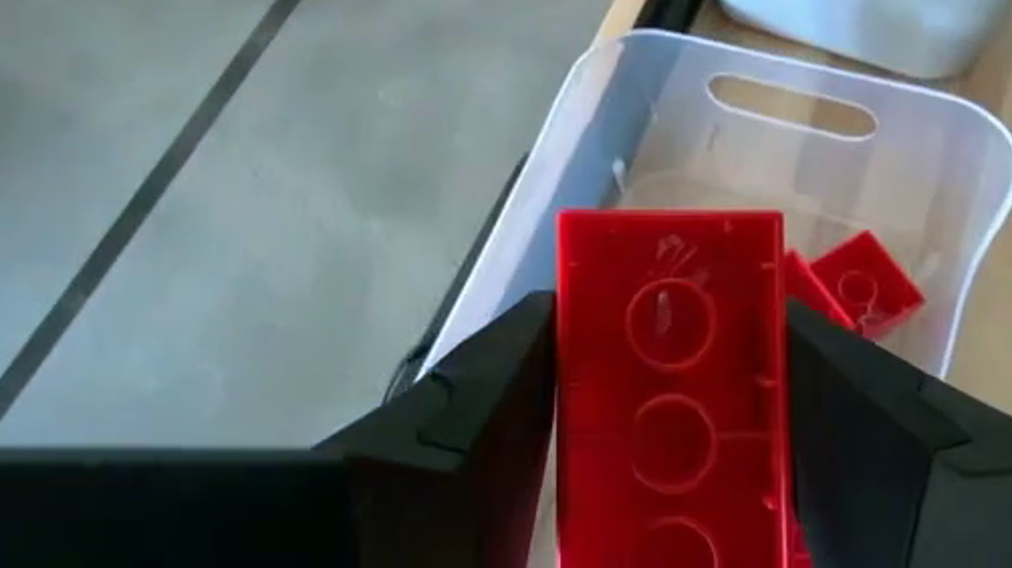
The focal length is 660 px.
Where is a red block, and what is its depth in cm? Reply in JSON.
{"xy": [674, 371], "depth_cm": 8.9}
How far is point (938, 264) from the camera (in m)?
0.247
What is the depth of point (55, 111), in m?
1.687
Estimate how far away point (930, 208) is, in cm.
25.3
